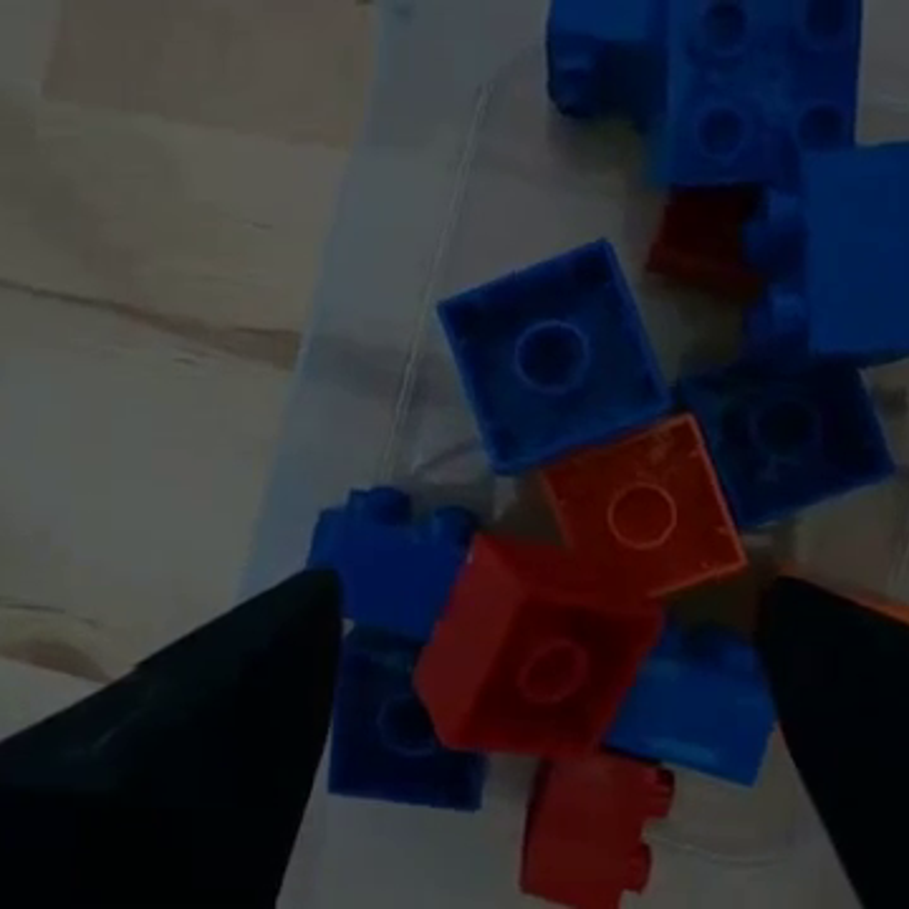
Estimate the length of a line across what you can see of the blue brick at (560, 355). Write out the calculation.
Actual size: about 3.2 cm
Edges: (466, 392), (640, 324)
Size in the image = sqrt((640 - 466)^2 + (392 - 324)^2) = 187 px
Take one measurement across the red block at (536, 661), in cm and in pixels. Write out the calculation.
Actual size: about 3.4 cm
Edges: (443, 619), (620, 699)
Size in the image = sqrt((620 - 443)^2 + (699 - 619)^2) = 194 px
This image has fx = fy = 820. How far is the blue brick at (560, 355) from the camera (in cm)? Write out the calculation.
Depth = focal length * actual size / size in the image = 820 * 3.2 / 187 = 14.0 cm
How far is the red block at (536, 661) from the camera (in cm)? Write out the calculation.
Depth = focal length * actual size / size in the image = 820 * 3.4 / 194 = 14.4 cm
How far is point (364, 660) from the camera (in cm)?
16.9
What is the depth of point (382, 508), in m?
0.166
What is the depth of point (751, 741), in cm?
14.8
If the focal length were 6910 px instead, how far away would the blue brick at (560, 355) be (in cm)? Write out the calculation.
Depth = focal length * actual size / size in the image = 6910 * 3.2 / 187 = 118.2 cm
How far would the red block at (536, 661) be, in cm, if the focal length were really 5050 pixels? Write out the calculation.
Depth = focal length * actual size / size in the image = 5050 * 3.4 / 194 = 88.5 cm
